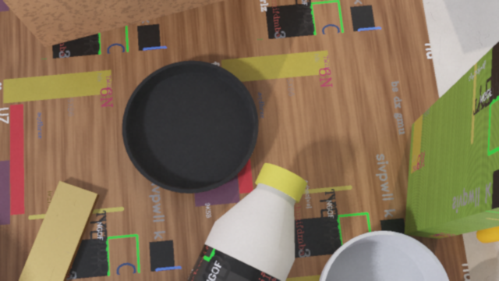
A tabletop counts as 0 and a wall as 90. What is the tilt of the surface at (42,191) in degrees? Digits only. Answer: 0
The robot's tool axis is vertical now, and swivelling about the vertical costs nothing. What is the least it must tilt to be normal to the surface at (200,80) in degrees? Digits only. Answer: 0
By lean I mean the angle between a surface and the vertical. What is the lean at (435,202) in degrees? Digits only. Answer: 0
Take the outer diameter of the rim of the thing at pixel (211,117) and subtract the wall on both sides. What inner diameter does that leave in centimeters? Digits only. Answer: 8.6
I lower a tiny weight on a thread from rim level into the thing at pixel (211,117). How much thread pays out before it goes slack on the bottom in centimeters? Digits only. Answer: 1.0
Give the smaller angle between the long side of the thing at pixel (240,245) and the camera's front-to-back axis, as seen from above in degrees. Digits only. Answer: 27
